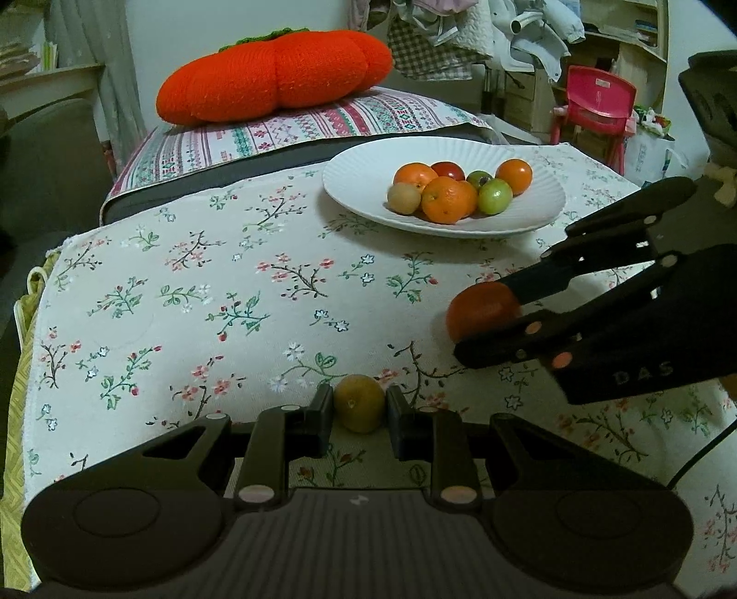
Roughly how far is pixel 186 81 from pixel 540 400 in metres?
0.505

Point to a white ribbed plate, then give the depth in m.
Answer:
(354, 184), 0.284 m

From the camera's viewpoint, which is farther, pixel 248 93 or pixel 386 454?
pixel 248 93

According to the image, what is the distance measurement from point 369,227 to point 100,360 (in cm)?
22.6

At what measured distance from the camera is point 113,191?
303 millimetres

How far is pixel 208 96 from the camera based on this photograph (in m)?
0.326

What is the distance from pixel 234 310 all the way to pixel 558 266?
193 millimetres

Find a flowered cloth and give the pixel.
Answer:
[207, 286]

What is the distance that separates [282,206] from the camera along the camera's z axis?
1.024ft

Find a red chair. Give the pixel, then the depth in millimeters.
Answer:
(594,106), 885 millimeters

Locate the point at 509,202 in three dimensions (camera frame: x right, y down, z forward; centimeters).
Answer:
(12.6, -9.4, 25.6)

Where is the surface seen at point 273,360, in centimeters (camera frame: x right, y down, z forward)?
(-4.7, 2.5, 18.4)

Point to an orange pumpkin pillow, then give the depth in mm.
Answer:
[276,74], 329 mm

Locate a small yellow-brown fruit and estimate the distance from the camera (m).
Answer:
(359, 409), 0.145 m

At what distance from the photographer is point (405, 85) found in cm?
164.0

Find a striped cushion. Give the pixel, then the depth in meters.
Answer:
[286, 134], 0.366 meters

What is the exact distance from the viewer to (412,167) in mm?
267

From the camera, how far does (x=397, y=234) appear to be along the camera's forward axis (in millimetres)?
260

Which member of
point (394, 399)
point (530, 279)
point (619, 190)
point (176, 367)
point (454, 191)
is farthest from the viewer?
point (619, 190)

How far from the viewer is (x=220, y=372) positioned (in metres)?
0.179

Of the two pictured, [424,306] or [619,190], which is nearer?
[424,306]

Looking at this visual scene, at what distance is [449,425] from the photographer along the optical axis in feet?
0.307

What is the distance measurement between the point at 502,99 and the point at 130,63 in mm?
2163
